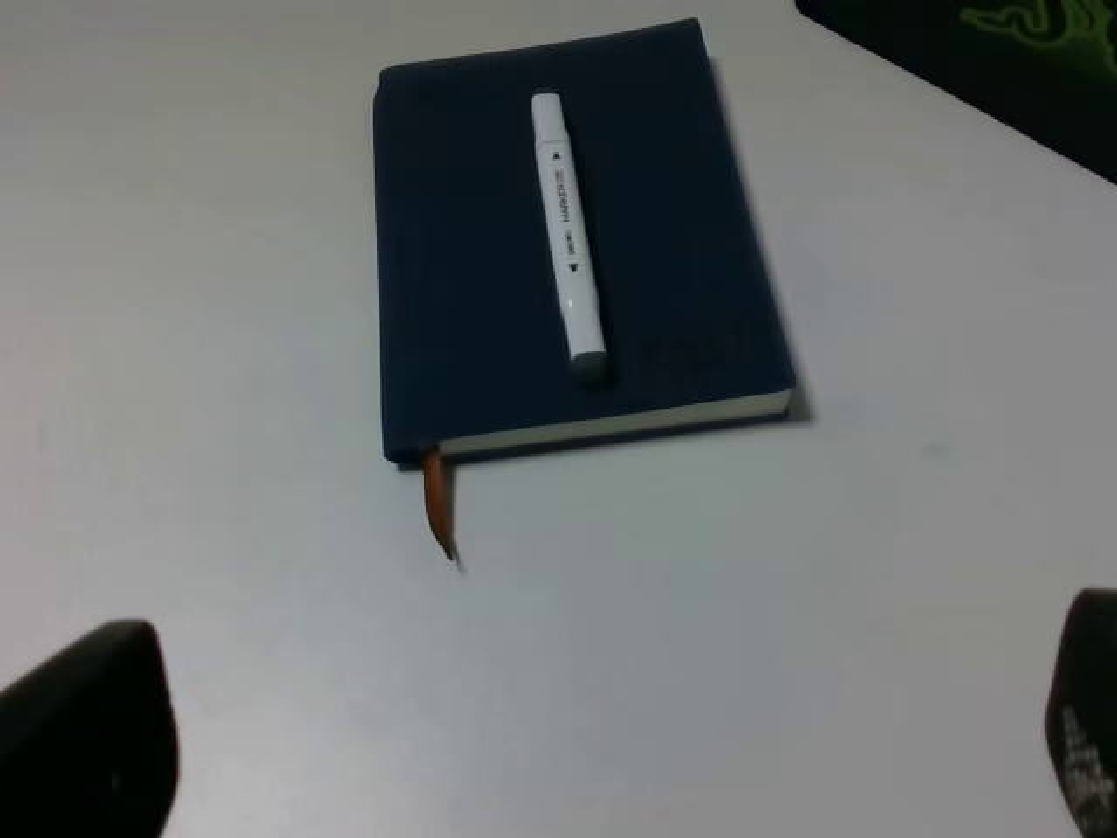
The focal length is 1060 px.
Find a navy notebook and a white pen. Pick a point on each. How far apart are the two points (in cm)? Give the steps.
Navy notebook: pixel (479, 383), depth: about 40.2 cm
White pen: pixel (571, 262), depth: about 41.2 cm
Difference in the image plane: about 5.9 cm
Depth difference = 41.2 - 40.2 = 1.0 cm
Total distance = sqrt(difference in the image plane^2 + depth difference^2) = sqrt(5.9^2 + 1.0^2) = 6.0 cm
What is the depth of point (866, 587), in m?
0.37
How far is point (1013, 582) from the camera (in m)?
0.37
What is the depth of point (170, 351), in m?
0.44
